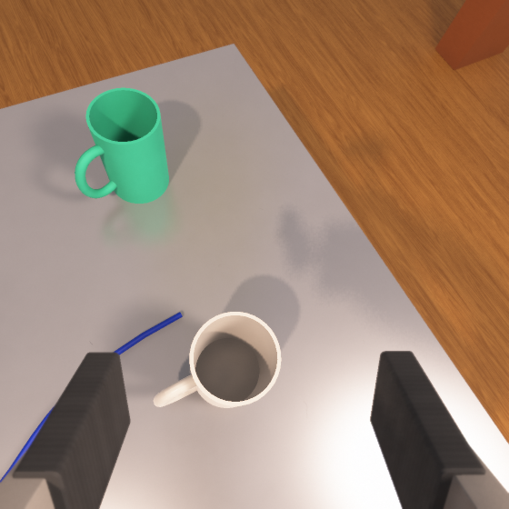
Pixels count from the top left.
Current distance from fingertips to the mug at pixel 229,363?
29.6 centimetres.

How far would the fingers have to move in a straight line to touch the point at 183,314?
31.3 centimetres.

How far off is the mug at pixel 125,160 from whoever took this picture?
38.0 centimetres.

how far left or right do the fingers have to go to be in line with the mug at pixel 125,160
12.3 centimetres to the left.

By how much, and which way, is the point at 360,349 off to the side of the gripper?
12.1 centimetres to the right.

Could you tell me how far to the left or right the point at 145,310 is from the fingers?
11.2 centimetres to the left.

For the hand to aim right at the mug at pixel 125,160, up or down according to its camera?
Up.

